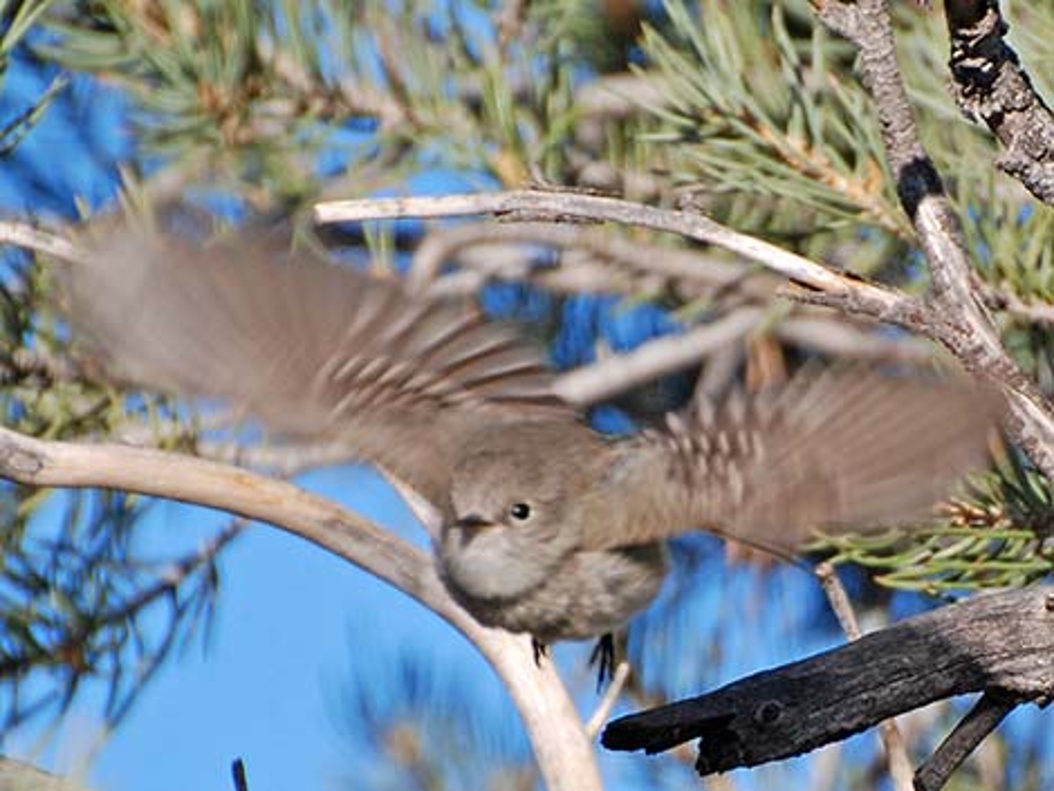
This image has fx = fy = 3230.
(1) How far does the gray bird at (512, 433) sit from the tree branch at (638, 218), in centimetres?
Solution: 17.9 cm
(2) Depth to the tree branch at (638, 218), please. [centimetres]
Solution: 58.2 cm
(3) How far off is the gray bird at (512, 433) from whoever took this picture, in centimetres?
Solution: 75.5 cm
